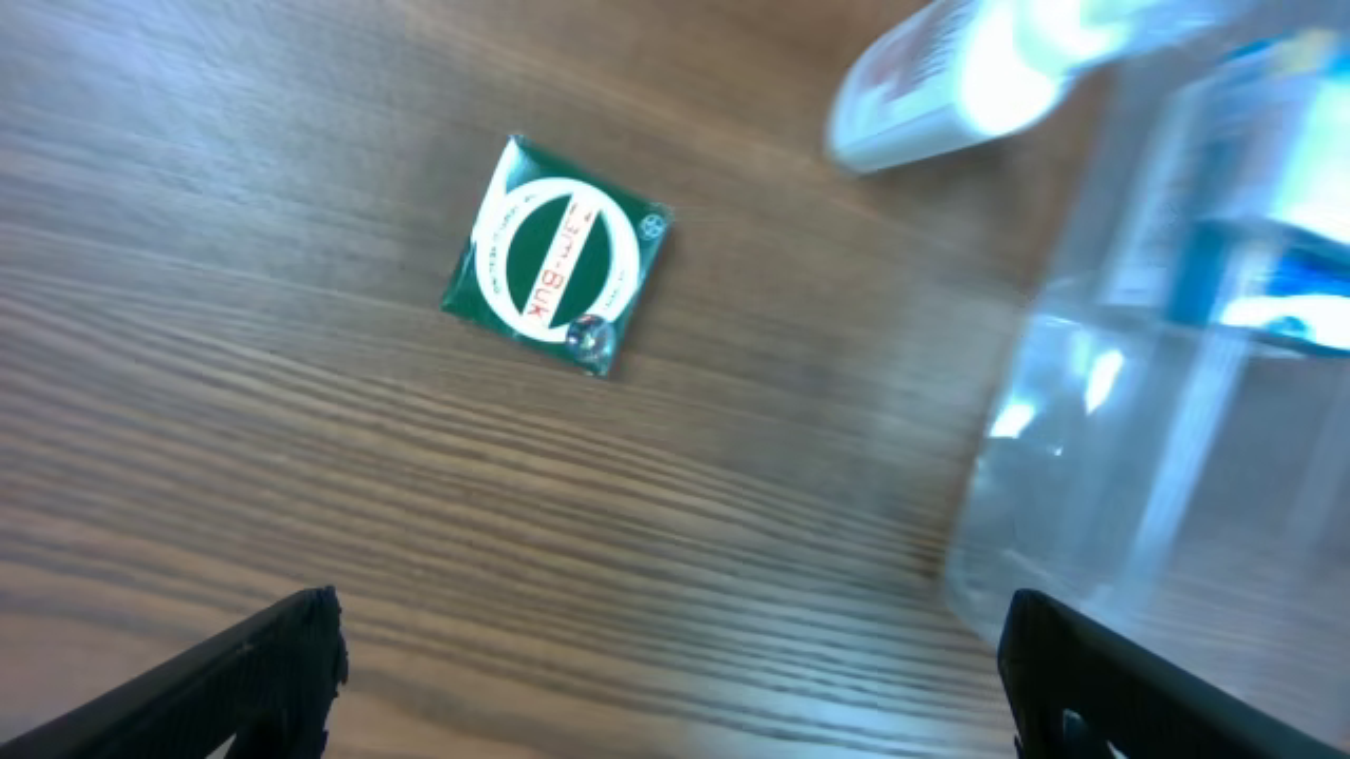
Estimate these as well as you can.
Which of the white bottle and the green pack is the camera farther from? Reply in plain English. Comparing the white bottle with the green pack, the object at greater depth is the green pack.
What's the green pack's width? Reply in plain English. The width of the green pack is 2.3 inches.
